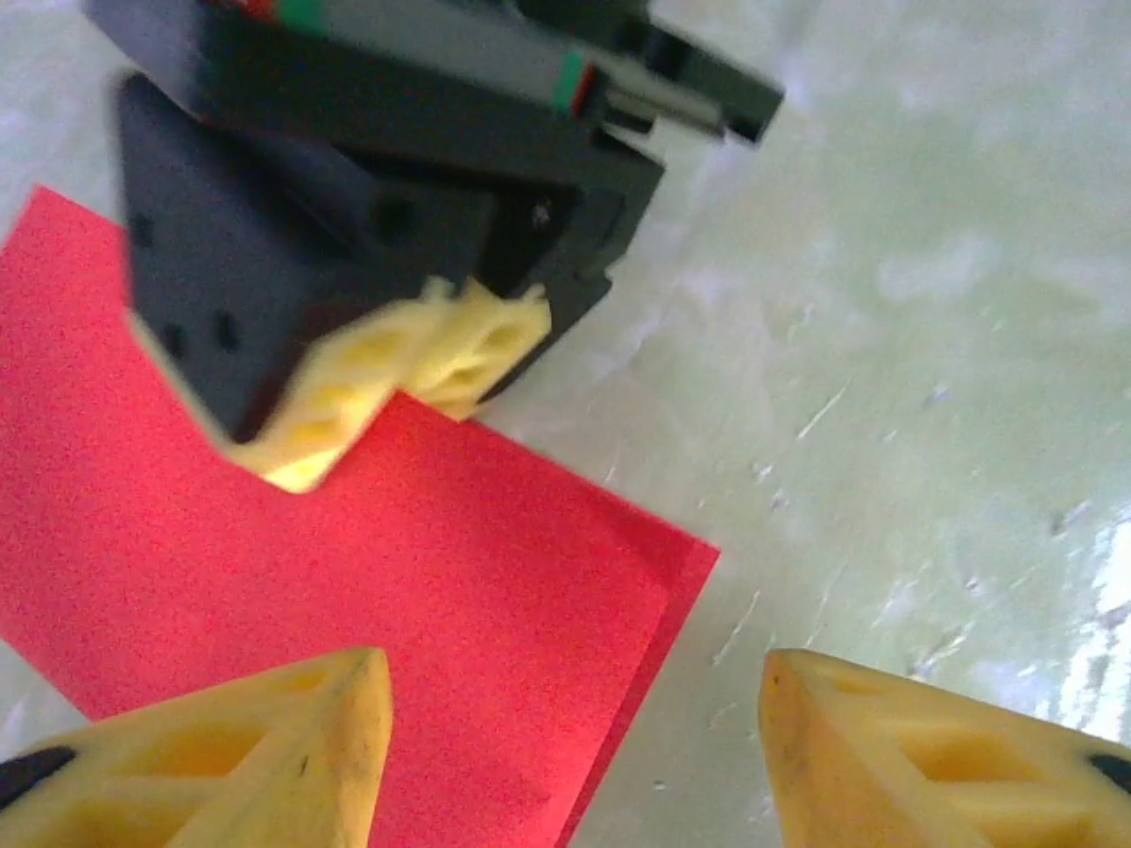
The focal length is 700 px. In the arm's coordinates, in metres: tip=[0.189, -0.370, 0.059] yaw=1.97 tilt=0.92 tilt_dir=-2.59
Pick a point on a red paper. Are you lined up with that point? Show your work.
Red paper: at (523, 599)
Going straight down, the gripper lands at: (612, 658)
Error right in the image ≈ -0.016 m
Error up in the image ≈ 0.011 m
Image right, in the arm's axes = (cos(yaw), sin(yaw)) = (cos(1.97), sin(1.97)) = (-0.389, 0.921)
Image up, in the arm's axes = (-sin(yaw), cos(yaw)) = (-0.921, -0.389)
Move = error right × image right + error up × image up = -0.016 × (-0.389, 0.921) + 0.011 × (-0.921, -0.389) = (-0.004, -0.019) m
Goal = tip + move = (0.189, -0.370) + (-0.004, -0.019) = (0.185, -0.389) m
Length of the move = √((-0.004)² + (-0.019)²) = 0.019 m
Lined up (within 0.02 m)? 0.019 < 0.02, so yes
